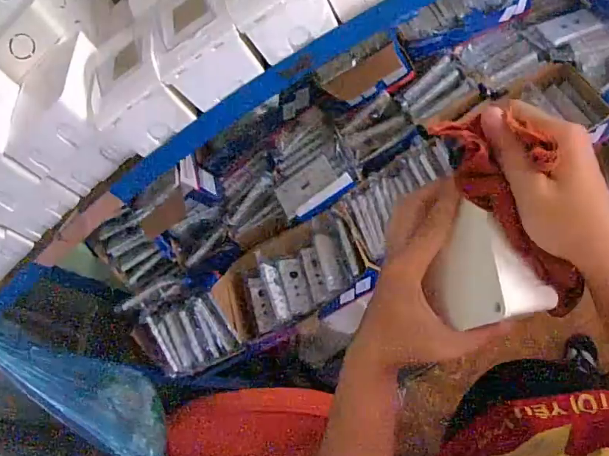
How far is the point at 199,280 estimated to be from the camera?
926 millimetres

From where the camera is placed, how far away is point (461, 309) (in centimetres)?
29.2

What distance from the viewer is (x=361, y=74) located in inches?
31.06

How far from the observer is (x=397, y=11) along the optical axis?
357mm

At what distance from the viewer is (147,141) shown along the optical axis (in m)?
0.391

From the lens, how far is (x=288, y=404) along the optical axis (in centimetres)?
81.0

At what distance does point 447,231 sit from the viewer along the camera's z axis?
300 mm

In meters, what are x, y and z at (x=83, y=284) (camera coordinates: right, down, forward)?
(-0.482, 0.131, 0.884)

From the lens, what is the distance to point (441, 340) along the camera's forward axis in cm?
29.7

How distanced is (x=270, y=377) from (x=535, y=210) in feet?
2.242

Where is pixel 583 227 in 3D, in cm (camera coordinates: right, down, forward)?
(17.2, 0.3, 24.5)

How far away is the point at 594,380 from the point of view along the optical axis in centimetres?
48.5

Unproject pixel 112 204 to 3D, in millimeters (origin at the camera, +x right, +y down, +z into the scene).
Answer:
(-397, -33, 869)
